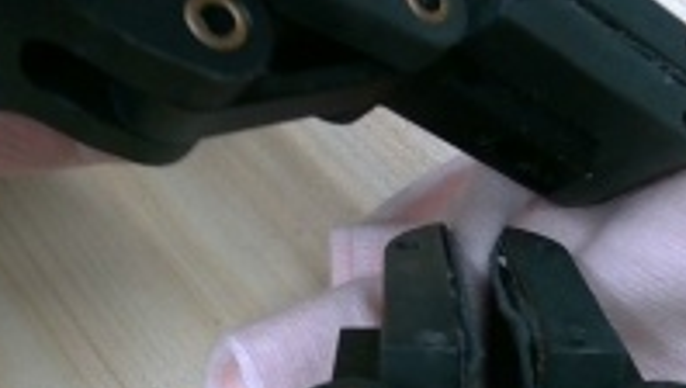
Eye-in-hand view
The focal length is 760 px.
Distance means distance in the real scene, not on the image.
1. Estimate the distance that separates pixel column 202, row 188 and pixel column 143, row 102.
8.8 cm.
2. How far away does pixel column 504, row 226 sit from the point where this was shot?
8.9 cm.
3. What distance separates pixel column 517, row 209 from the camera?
9.0 cm.
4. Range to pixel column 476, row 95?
8.3 cm.
